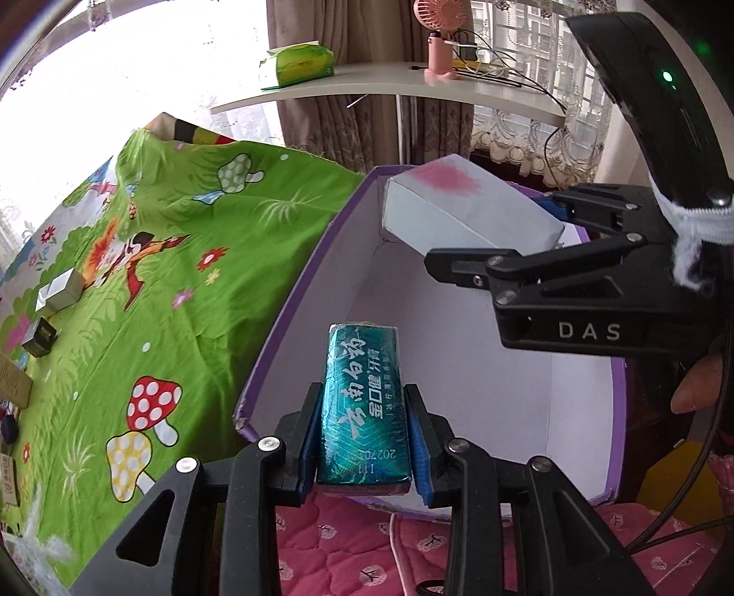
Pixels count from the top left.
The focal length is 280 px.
Quick one: depth of the teal toothpaste box at (x=363, y=404)? A rough figure will do.

I'd say 10 cm.

Give me the depth of pixel (x=536, y=223). A rough figure will do.

It's 12 cm away.

How far away from the viewer does pixel (x=343, y=196) sit? A rough figure will do.

Looks like 28 cm.

In this picture, how far from the camera is the pink quilt at (x=349, y=550)? A rough figure will do.

Estimated at 15 cm.

How much distance separates the camera from the purple cardboard box at (x=294, y=294)? A rough figure will do.

It's 19 cm away.

Give me the range from the camera to pixel (x=582, y=444). A rough figure will do.

It's about 14 cm away.

How far away from the viewer does pixel (x=327, y=550) sit? A rough figure will do.

Depth: 15 cm.

In this picture, how far from the camera is pixel (x=589, y=189)? A rough figure will do.

Around 11 cm.

